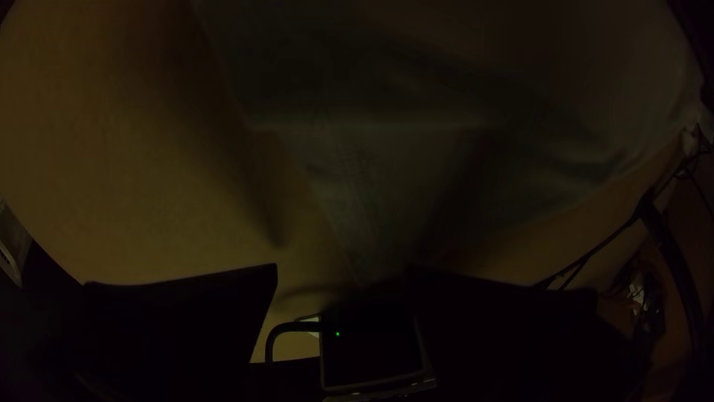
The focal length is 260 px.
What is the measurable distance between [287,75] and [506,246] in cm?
15.0

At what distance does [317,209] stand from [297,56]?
60mm

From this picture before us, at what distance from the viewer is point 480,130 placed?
0.269 feet

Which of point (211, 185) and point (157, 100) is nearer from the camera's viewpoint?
point (157, 100)

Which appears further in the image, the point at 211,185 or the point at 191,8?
the point at 211,185

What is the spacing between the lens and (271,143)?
0.082m

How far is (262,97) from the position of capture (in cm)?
7.1

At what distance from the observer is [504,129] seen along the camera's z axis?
0.082 m

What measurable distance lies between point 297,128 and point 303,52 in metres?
0.025

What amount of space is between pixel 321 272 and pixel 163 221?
0.283ft

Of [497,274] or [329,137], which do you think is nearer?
[329,137]

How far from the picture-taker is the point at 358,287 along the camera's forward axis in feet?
0.484

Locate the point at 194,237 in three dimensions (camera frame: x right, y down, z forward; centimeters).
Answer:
(-7.1, 1.6, 11.0)

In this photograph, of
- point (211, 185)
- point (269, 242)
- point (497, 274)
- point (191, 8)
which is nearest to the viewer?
point (191, 8)

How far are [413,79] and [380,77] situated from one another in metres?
0.010

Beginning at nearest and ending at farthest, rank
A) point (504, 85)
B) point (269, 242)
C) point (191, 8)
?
point (191, 8) → point (504, 85) → point (269, 242)

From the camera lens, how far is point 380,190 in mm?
99

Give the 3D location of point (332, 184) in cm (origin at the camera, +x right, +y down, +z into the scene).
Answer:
(-0.3, -0.7, 9.5)

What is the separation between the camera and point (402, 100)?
0.074m

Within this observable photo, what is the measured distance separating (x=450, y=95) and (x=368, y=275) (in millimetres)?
101

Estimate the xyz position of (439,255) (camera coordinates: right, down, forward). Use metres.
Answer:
(0.054, 0.028, 0.132)

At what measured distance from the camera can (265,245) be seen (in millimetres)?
117

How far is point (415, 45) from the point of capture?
0.062m
